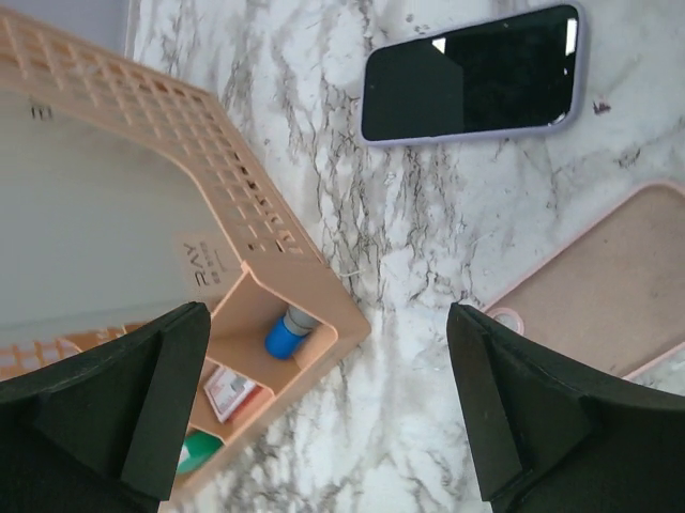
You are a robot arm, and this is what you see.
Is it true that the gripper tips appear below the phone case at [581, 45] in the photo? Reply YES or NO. YES.
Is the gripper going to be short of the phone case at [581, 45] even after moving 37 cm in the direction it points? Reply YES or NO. NO.
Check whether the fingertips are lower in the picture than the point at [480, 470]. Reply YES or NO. NO.
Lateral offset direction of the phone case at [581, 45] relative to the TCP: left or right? Right.
